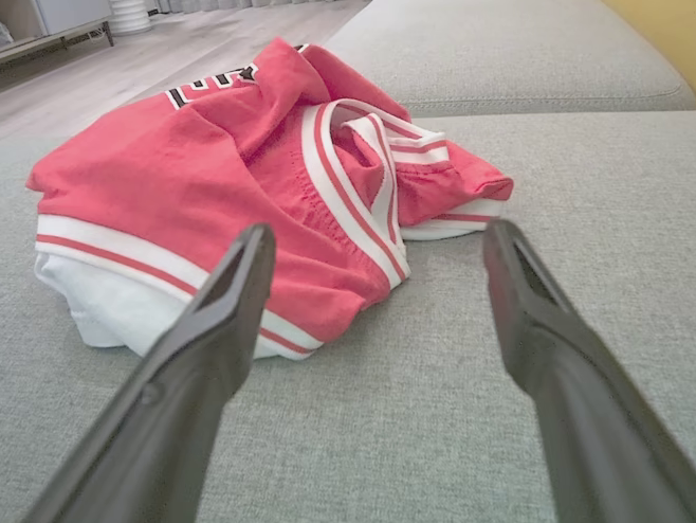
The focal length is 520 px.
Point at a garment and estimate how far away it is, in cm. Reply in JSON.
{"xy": [244, 186], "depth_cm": 22.4}
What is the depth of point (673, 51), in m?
0.79
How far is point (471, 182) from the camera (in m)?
0.27
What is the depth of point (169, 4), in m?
3.95
